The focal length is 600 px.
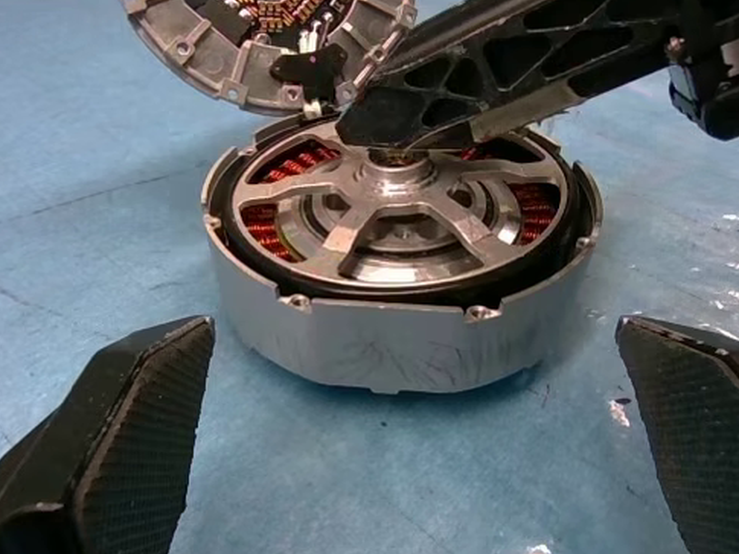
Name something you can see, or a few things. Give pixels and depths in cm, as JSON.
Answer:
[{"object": "rotor", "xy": [403, 213], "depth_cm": 13.6}, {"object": "housing", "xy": [395, 350], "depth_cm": 11.6}]

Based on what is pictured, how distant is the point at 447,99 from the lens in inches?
4.82

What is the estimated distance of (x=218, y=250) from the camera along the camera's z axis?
12.5 centimetres

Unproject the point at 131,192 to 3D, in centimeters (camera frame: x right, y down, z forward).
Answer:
(-8.0, -2.8, 20.0)

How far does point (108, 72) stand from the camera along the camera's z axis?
0.917ft

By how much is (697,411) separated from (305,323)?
6.7 cm

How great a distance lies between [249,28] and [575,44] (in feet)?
0.322

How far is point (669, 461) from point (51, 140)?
23.1 centimetres

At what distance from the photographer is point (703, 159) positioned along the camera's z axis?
0.740 ft

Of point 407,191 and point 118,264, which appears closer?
point 407,191

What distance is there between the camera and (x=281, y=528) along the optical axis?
0.364 ft

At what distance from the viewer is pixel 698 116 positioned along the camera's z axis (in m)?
0.115

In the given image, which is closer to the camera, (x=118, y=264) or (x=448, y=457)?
(x=448, y=457)

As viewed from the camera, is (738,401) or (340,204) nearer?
(738,401)

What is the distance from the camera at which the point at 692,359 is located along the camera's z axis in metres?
0.083

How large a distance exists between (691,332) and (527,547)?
0.050 metres

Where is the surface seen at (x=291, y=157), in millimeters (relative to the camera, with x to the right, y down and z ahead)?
(-21, -32, 163)

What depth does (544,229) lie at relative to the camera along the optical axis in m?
0.134
